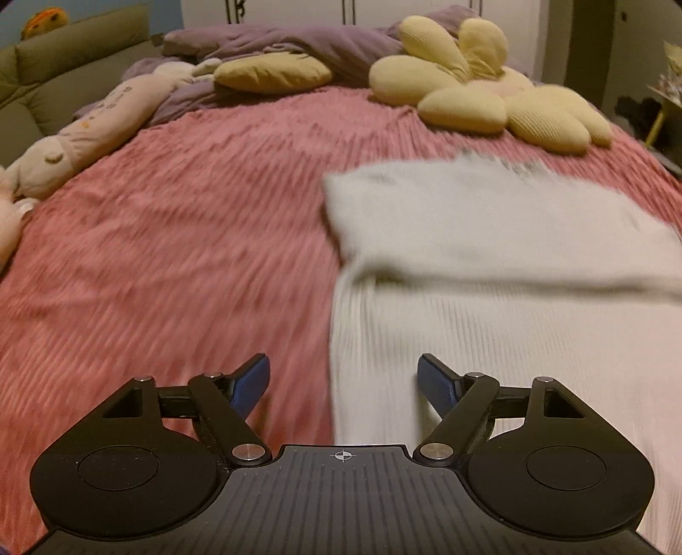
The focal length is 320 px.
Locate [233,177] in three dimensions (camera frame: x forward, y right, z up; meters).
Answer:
(0.376, -0.138, 0.134)

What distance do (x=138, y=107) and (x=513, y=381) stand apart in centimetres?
85.2

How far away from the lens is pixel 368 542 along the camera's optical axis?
3.8cm

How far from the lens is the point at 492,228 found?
0.259 meters

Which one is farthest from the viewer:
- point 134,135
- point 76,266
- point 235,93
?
point 235,93

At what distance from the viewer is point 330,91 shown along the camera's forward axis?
0.639m

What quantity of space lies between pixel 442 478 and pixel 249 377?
0.276 feet

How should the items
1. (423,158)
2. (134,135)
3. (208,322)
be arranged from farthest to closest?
1. (134,135)
2. (423,158)
3. (208,322)

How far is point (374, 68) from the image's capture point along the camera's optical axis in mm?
548

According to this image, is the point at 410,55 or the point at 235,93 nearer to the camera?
the point at 410,55

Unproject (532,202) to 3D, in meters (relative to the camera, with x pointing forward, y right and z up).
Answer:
(0.291, 0.204, 0.086)

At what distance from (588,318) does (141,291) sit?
36.7 centimetres

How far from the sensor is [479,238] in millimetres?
249

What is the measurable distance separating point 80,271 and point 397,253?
34.0 cm

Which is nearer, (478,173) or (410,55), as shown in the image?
(478,173)

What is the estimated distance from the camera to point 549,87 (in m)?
0.528

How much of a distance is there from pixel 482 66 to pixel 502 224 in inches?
22.68

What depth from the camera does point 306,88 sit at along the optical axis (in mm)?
650

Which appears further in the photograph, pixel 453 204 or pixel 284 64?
pixel 284 64

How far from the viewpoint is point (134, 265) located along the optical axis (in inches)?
10.63

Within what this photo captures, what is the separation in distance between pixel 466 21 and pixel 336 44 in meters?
0.322

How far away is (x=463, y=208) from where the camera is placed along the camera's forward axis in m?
0.279

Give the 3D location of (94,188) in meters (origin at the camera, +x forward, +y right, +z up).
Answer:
(0.417, -0.434, 0.165)
